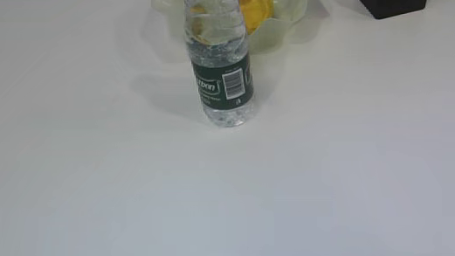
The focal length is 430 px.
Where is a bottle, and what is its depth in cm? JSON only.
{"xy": [215, 24], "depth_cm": 38.2}
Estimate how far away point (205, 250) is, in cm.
38.4
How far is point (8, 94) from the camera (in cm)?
53.6
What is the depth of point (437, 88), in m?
0.495
